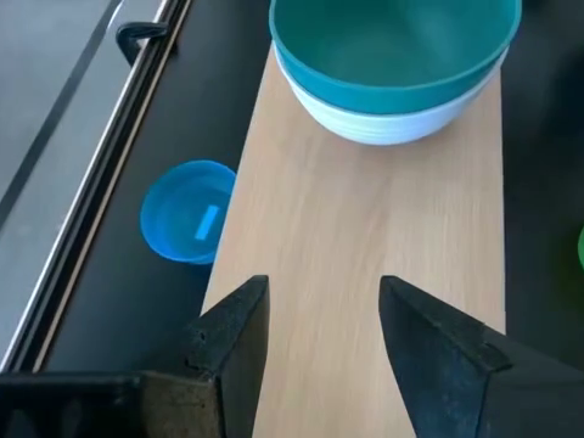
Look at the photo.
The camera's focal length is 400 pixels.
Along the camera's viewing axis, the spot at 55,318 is 44.7 cm out.
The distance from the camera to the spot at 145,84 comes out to 56.6 cm.
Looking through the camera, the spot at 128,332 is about 42.5 cm away.
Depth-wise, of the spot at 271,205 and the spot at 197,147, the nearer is the spot at 271,205.
